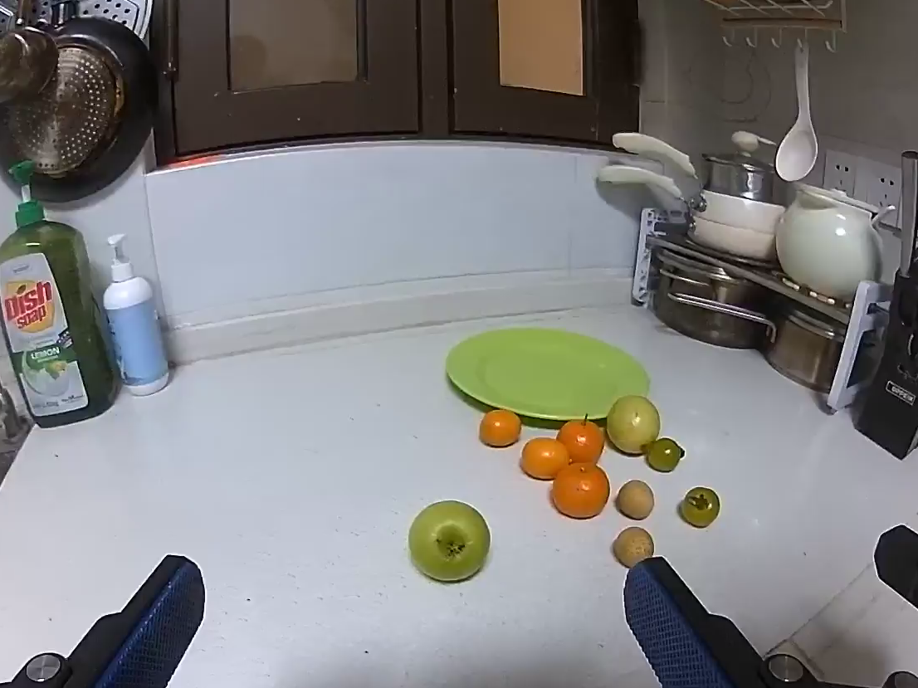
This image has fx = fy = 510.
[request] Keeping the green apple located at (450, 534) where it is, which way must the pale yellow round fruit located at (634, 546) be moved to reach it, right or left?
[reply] left
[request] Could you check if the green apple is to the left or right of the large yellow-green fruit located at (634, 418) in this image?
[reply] left
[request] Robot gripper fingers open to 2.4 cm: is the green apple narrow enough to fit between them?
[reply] no
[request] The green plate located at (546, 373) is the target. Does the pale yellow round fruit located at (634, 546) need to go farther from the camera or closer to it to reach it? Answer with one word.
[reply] farther
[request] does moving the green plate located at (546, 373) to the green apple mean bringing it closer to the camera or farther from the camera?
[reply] closer
